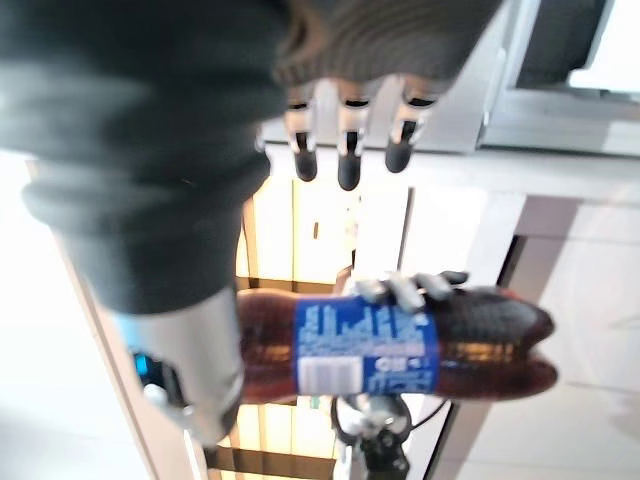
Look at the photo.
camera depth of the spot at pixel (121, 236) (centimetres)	6
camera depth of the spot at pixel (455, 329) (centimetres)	19
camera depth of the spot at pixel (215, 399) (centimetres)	10
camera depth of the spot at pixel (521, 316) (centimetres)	19
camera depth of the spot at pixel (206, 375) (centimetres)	9
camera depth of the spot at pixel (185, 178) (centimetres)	6
